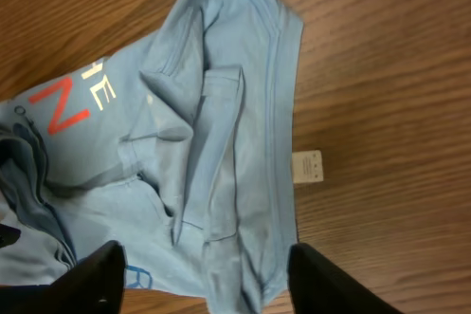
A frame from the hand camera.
[request] From where this photo was taken, how far away is the small white tag seen at 308,174?
[reply] It's about 25 cm away.
[request] Find the depth of the grey garment seen at 134,155.
[reply] Roughly 28 cm.
[request] How wide is the small white tag seen at 308,174, for grasping purposes?
[reply] I'd say 2 cm.
